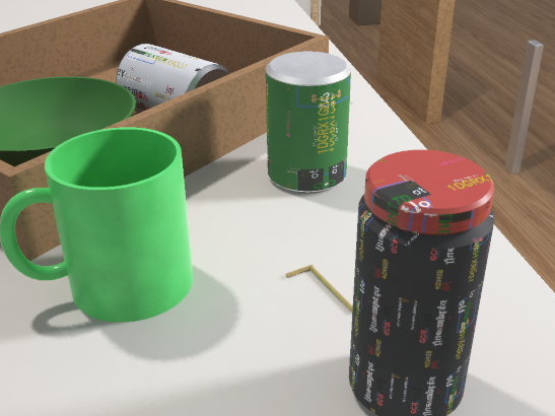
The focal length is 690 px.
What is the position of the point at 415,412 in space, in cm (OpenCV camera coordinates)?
(7.8, 11.5, 39.1)

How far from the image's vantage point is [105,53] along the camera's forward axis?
89.7cm

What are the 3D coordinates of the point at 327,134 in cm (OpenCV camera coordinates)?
(4.3, -6.3, 59.5)

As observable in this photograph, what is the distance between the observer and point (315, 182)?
2.021ft

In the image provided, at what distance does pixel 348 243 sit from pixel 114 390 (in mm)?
221

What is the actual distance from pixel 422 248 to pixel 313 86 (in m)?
0.267

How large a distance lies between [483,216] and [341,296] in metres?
0.180

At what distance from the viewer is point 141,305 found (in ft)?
1.569

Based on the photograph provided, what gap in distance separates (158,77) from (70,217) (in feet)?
0.948

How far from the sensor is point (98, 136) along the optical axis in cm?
49.7

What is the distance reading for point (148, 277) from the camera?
0.469 metres

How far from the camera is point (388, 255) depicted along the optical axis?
343 millimetres

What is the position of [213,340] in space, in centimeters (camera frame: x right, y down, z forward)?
(-4.3, 8.8, 46.6)

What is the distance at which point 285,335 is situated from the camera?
0.469 meters

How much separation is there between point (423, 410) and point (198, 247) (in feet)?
0.778

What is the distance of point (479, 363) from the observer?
444 mm

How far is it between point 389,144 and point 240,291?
10.78 inches

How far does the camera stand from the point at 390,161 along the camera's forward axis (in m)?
0.364
